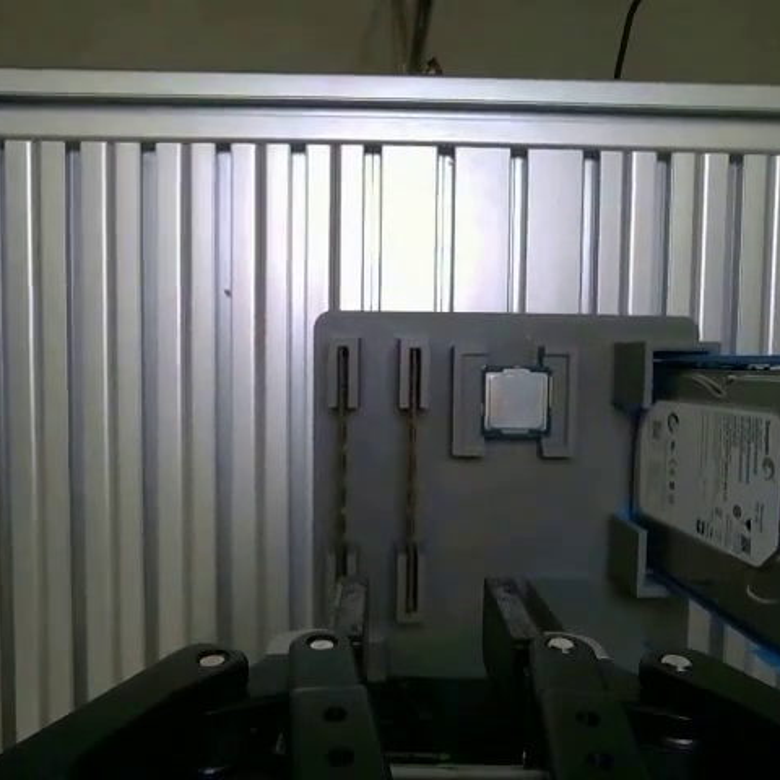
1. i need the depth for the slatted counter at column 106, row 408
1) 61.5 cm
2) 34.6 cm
2
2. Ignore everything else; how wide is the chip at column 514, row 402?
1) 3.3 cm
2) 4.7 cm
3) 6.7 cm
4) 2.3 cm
1
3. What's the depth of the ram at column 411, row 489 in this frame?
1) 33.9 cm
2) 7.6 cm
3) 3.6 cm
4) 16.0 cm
1
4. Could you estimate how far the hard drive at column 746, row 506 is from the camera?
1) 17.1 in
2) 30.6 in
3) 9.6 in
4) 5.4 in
3
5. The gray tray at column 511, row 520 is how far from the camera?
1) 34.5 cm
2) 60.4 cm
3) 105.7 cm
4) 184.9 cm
1
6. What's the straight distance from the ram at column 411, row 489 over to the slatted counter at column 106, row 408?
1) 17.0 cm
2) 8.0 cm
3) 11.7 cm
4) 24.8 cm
1
